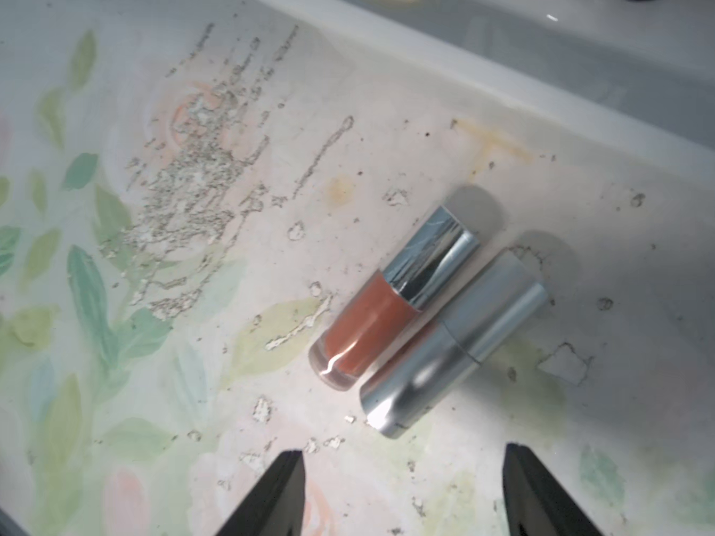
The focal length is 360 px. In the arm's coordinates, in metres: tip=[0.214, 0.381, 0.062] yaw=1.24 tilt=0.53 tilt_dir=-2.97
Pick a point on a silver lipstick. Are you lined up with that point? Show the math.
Silver lipstick: pixel (454, 348)
Going straight down, the gripper lands at: (421, 414)
Error right in the picture ~ 0.011 m
Error up in the picture ~ 0.023 m
Picture right, in the arm's axes = (cos(yaw), sin(yaw)) = (cos(1.24), sin(1.24)) = (0.325, 0.946)
Picture up, in the arm's axes = (-sin(yaw), cos(yaw)) = (-0.946, 0.325)
Move = error right * picture right + error up * picture up = 0.011 * (0.325, 0.946) + 0.023 * (-0.946, 0.325) = (-0.018, 0.018) m
Target = tip + move = (0.214, 0.381) + (-0.018, 0.018) = (0.196, 0.399) m
Distance to move = sqrt((-0.018)**2 + 0.018**2) = 0.025 m
Lined up (within 0.02 m)? 0.025 >= 0.02, so no
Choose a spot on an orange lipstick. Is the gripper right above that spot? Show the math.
Orange lipstick: pixel (365, 331)
Going straight down, the gripper lands at: (421, 414)
Error right in the picture ~ -0.020 m
Error up in the picture ~ 0.026 m
Picture right, in the arm's axes = (cos(yaw), sin(yaw)) = (cos(1.24), sin(1.24)) = (0.325, 0.946)
Picture up, in the arm's axes = (-sin(yaw), cos(yaw)) = (-0.946, 0.325)
Move = error right * picture right + error up * picture up = -0.020 * (0.325, 0.946) + 0.026 * (-0.946, 0.325) = (-0.031, -0.010) m
Target = tip + move = (0.214, 0.381) + (-0.031, -0.010) = (0.183, 0.371) m
Distance to move = sqrt((-0.031)**2 + (-0.010)**2) = 0.033 m
Lined up (within 0.02 m)? 0.033 >= 0.02, so no
